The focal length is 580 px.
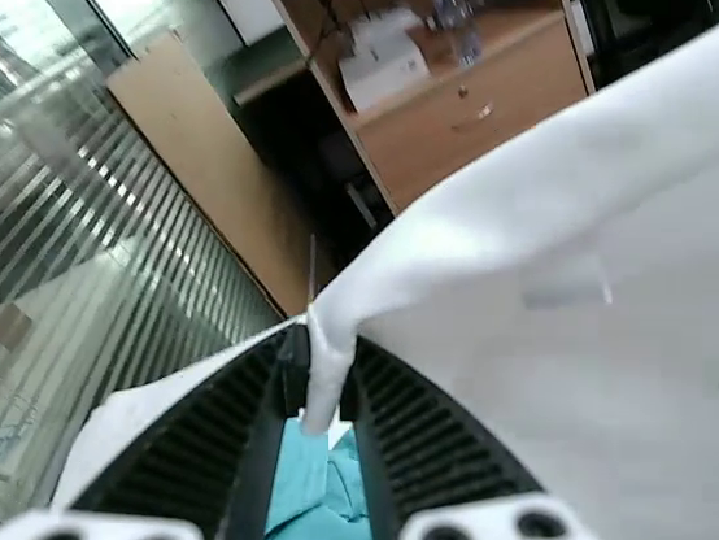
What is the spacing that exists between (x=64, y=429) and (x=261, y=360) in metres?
0.84

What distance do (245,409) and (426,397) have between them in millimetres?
31

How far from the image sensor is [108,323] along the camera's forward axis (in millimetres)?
1020

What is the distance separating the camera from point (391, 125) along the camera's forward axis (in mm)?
1678

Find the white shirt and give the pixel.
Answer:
(583, 279)

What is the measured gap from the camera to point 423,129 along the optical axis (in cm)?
168.9

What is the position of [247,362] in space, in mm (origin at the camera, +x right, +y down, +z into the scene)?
(-22, 18, 114)

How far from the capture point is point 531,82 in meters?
1.62

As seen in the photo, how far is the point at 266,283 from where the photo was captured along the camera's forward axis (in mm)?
1700

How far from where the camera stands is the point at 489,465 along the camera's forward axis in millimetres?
88

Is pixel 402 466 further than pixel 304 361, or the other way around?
pixel 304 361

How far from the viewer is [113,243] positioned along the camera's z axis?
1.13 metres

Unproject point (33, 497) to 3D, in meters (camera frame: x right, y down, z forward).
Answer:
(-0.401, 0.279, 0.724)

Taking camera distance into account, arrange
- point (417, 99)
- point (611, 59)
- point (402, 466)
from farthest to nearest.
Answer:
1. point (611, 59)
2. point (417, 99)
3. point (402, 466)

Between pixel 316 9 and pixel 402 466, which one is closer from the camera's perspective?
pixel 402 466

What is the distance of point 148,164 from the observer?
1360 millimetres

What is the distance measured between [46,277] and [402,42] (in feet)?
3.85

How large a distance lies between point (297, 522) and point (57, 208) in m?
0.87
